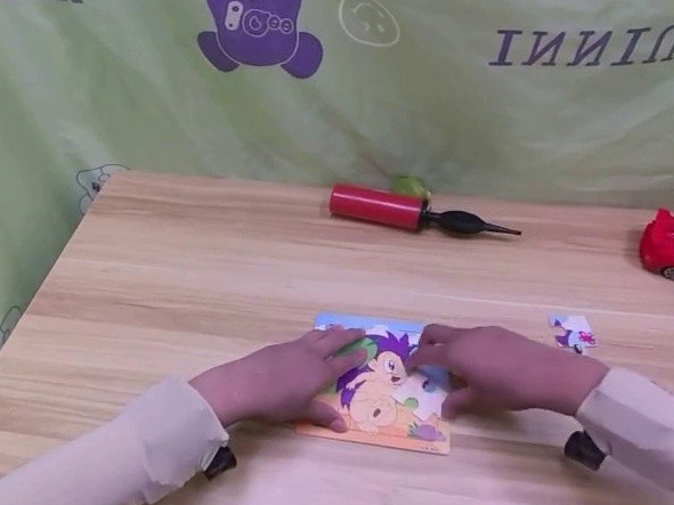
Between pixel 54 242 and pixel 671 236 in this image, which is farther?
pixel 54 242

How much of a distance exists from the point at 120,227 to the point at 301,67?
340 mm

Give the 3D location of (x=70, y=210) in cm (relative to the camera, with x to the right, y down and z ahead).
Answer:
(-39.5, -6.8, 76.5)

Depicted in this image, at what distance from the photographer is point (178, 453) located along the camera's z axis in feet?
1.351

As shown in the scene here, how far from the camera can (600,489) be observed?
0.488 meters

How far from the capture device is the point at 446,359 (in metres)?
0.503

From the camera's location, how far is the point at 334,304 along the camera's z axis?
63.0 cm

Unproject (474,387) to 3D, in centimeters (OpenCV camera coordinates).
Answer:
(12.1, 13.2, 49.1)

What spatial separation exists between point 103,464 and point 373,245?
0.405m

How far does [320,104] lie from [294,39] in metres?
0.097

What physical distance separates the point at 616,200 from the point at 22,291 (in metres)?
0.781

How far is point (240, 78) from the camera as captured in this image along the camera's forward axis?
0.602 metres

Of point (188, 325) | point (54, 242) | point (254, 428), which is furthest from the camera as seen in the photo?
point (54, 242)

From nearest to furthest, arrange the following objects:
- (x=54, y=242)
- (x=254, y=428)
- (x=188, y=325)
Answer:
(x=254, y=428) < (x=188, y=325) < (x=54, y=242)

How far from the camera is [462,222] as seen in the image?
27.25 inches

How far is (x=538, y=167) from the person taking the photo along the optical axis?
665 mm

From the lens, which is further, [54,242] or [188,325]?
[54,242]

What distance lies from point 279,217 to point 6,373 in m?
0.374

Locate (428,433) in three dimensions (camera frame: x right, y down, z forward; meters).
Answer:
(0.088, 0.192, 0.535)

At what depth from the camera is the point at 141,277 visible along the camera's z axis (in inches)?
25.73

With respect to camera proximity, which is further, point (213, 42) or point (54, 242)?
point (54, 242)

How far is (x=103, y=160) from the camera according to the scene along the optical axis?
0.753 metres

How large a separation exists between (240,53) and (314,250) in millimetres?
278
